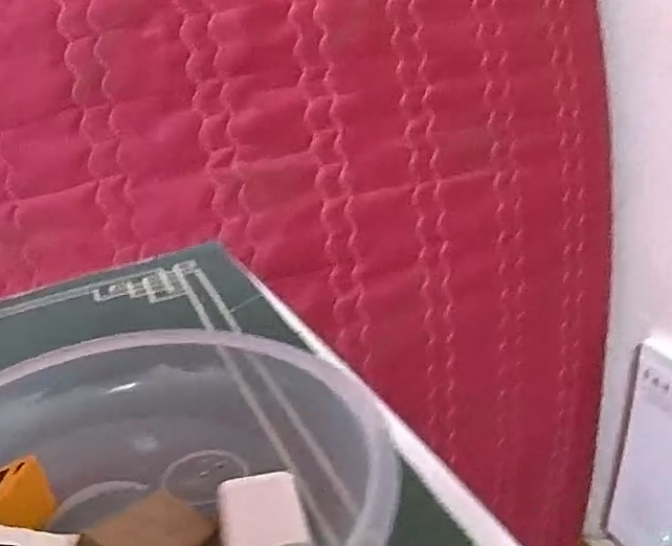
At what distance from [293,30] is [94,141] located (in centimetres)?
19.8

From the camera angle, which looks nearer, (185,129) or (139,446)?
(139,446)

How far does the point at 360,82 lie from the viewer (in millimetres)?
584

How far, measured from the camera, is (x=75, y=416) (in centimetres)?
29.2

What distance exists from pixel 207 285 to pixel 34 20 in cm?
26.4

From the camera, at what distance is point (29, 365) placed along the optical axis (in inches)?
11.54

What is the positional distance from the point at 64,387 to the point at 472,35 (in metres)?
0.515

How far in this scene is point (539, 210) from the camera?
2.293 feet

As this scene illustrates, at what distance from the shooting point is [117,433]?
28.6 cm

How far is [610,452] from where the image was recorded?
0.860m

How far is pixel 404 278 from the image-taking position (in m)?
0.647

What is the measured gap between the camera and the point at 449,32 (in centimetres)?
60.4

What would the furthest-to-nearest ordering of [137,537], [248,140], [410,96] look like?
[410,96]
[248,140]
[137,537]

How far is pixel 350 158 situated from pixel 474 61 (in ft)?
0.561

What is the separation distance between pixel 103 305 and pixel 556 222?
0.505 metres

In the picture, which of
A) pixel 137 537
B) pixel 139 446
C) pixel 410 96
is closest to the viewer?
pixel 137 537

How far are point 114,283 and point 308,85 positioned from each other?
245 millimetres

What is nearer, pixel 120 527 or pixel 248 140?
pixel 120 527

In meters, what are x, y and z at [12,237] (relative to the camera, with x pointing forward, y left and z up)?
(0.497, 0.270, 0.037)

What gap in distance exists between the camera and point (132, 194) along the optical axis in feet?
1.741

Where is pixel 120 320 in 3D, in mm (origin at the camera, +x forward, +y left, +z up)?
(426, 147, -31)

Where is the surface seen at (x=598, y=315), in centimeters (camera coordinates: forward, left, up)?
(79.1, -34.2, -4.3)

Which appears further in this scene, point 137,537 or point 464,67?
point 464,67
